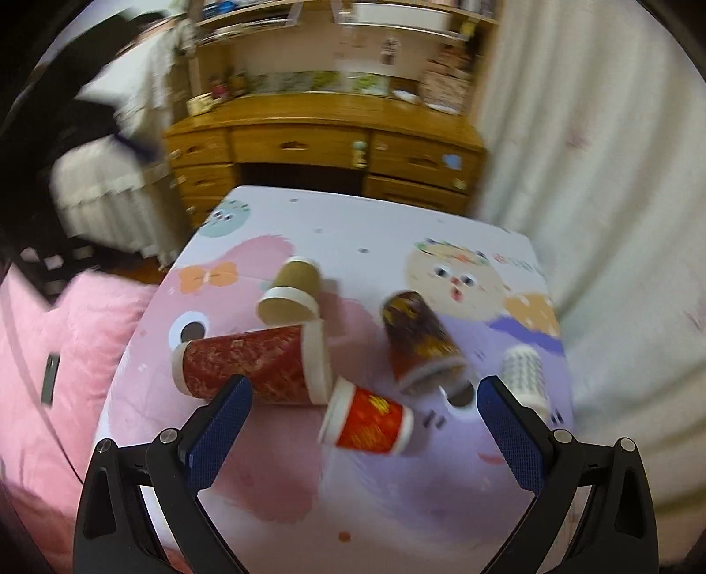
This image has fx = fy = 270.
Point to the dark brown patterned cup, then give the depth in millimetres.
Answer:
(419, 342), 267 mm
From where this photo was taken, how far away is the brown kraft cup @ (294, 289)? In millimetres, please. Digits only.
Answer:
309
Give a pixel on a tall red cup, and its distance along the optical axis in millimetres.
Answer:
(252, 367), 233 mm
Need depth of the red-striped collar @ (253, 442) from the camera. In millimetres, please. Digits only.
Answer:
can't see any red-striped collar
What is the distance between the camera and the spot at (250, 180)? In millimetres, please. Digits only.
Answer:
943
